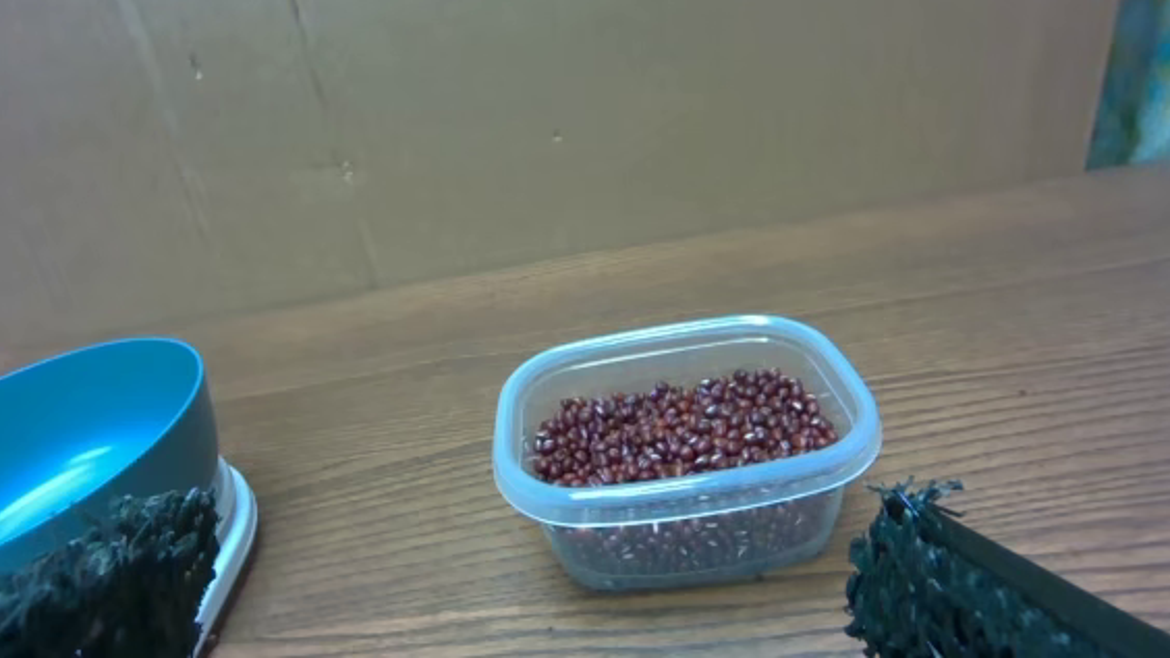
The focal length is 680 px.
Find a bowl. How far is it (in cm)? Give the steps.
Pixel: (714, 526)
Endpoints: (497, 482), (879, 427)
Size in the image = √((879 - 497)² + (482 - 427)²) = 386 px
Physical size ≈ 15.1 cm
Distance from the camera = focal length · physical size / size in the image = 680 · 15.1 / 386 = 26.6 cm
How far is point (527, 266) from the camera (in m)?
0.65
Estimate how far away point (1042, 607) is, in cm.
6.4
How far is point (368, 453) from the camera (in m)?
0.42
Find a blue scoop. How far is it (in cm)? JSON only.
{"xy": [84, 430], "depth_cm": 38.2}
